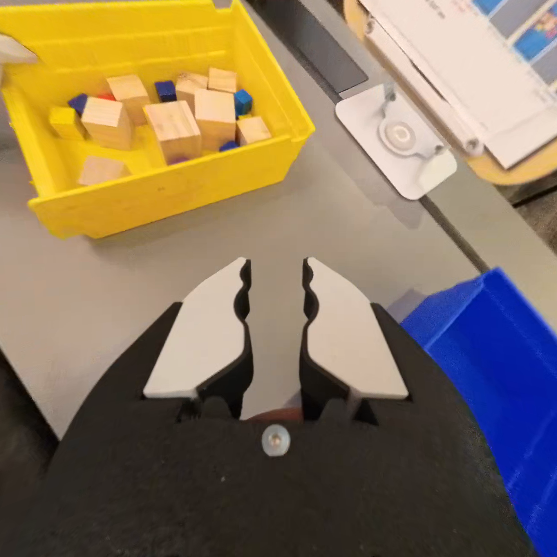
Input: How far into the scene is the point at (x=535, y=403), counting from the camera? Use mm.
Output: The camera is 315mm from the point at (x=535, y=403).
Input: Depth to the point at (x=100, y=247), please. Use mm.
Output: About 282mm.
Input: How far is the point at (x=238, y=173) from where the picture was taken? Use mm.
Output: The depth is 282mm.
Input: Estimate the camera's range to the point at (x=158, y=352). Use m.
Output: 0.07m.
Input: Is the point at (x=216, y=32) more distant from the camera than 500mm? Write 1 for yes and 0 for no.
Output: 0
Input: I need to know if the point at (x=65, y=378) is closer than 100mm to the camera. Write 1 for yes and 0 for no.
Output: 0
